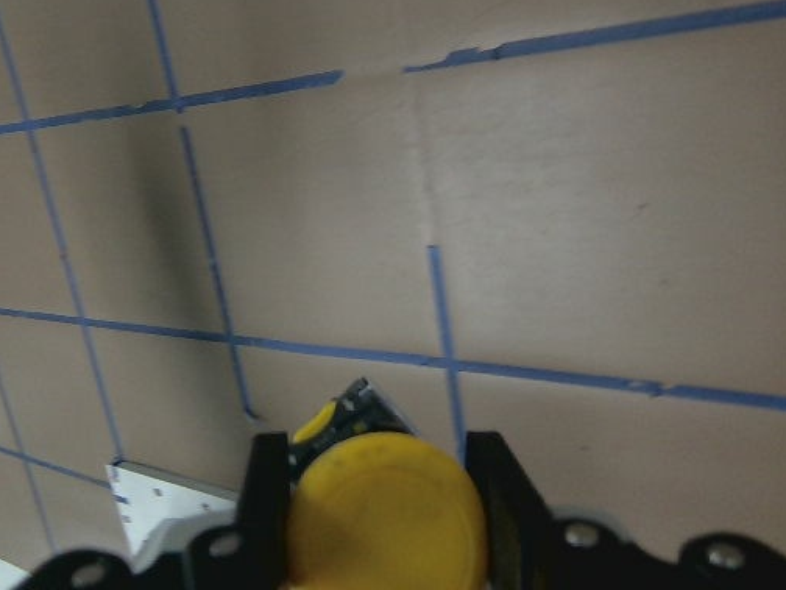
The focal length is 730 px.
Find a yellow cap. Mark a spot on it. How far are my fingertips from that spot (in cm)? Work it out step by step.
Where the fingertips would meet: pixel (377, 476), depth ≈ 16.0 cm
Yellow cap: pixel (385, 508), depth ≈ 13.5 cm
Ahead = object depth - fingertip depth = 13.5 - 16.0 = -2.5 cm
Right of the fingertips ≈ 0.0 cm
Down from the fingertips ≈ -0.3 cm
Distance = √(ahead² + right² + down²) = √((-2.5)² + 0.0² + (-0.3)²) = 2.5 cm
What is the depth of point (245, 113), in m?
0.625
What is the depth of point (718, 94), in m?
0.420
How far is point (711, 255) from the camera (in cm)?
45.0
